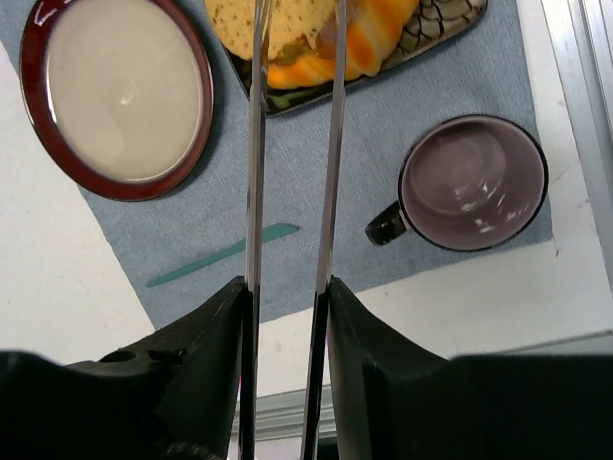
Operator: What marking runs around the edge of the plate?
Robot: A dark red-brown rim.
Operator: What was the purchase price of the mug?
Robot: The photo cannot show that.
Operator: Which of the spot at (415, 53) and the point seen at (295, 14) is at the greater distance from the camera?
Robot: the spot at (415, 53)
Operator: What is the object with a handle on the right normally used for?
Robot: Holding drinks.
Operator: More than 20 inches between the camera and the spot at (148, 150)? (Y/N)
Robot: N
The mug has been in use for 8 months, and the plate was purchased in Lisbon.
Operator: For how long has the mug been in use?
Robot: 8 months.
